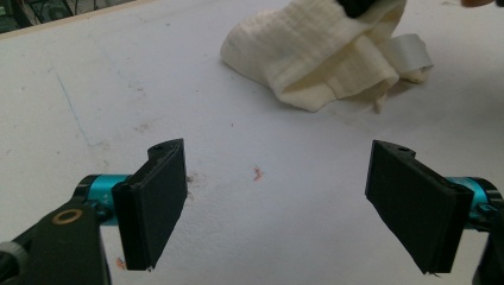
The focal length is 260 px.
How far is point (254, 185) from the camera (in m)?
0.181
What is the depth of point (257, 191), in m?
0.178
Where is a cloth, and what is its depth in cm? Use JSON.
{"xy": [315, 54], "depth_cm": 21.5}
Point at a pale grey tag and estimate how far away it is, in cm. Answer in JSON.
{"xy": [409, 50], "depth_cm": 23.5}
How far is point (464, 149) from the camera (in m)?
0.200
